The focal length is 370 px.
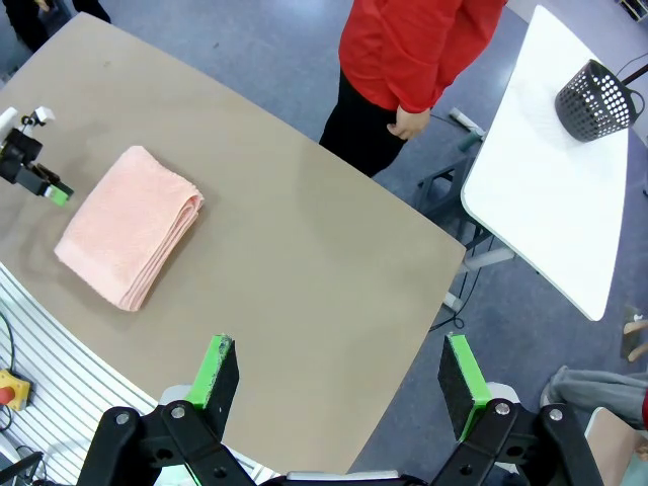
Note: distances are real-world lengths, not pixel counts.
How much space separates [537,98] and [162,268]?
1165 millimetres

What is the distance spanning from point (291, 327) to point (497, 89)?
7.657 feet

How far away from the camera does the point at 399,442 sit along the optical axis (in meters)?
1.564

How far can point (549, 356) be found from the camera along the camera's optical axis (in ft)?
5.959

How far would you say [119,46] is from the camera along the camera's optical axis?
0.701 meters

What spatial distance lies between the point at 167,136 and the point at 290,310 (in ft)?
1.427

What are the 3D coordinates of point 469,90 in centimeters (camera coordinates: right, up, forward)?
(94.0, 103.7, 211.3)

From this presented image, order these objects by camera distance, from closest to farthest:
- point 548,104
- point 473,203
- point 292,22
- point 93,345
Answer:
1. point 93,345
2. point 473,203
3. point 548,104
4. point 292,22

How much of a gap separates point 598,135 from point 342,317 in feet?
3.211

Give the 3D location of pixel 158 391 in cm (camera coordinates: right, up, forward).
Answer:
(-30.6, -26.0, 58.8)

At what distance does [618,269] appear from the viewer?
6.903 ft

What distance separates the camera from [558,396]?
161.9 centimetres

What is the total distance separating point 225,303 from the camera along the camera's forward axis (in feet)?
2.127

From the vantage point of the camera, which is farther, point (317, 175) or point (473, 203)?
point (473, 203)

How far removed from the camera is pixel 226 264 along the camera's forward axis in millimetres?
662

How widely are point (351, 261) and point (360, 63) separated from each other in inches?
16.06

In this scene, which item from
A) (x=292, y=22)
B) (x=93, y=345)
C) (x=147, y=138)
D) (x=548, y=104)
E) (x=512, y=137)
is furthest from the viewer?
(x=292, y=22)

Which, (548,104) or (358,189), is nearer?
(358,189)

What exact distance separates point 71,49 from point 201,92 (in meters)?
0.419

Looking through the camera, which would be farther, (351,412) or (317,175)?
(317,175)

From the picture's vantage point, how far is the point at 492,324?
177.4cm

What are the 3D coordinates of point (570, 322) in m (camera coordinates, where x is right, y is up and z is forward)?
(1.533, -0.458, 1.900)

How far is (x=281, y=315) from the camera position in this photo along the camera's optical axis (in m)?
0.666
